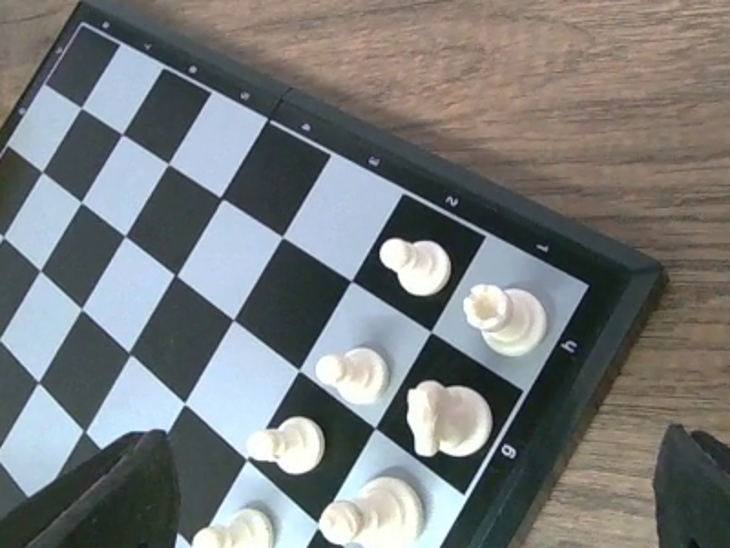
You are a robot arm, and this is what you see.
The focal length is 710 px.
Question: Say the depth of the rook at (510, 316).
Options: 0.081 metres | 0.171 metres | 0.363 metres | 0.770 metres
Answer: 0.171 metres

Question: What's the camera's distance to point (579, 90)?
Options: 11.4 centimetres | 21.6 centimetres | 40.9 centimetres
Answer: 21.6 centimetres

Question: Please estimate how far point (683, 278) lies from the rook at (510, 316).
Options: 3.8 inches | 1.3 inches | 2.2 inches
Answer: 2.2 inches

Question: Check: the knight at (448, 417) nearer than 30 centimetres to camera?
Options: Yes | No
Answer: Yes

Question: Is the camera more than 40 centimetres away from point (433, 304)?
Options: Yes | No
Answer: No

